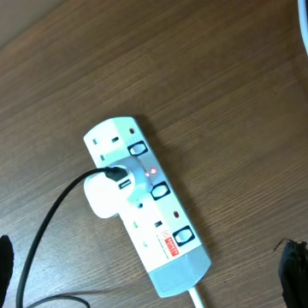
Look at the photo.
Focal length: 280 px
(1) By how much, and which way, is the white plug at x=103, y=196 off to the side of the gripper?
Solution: 4.6 centimeters to the left
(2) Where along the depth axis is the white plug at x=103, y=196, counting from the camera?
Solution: 28.7 centimeters
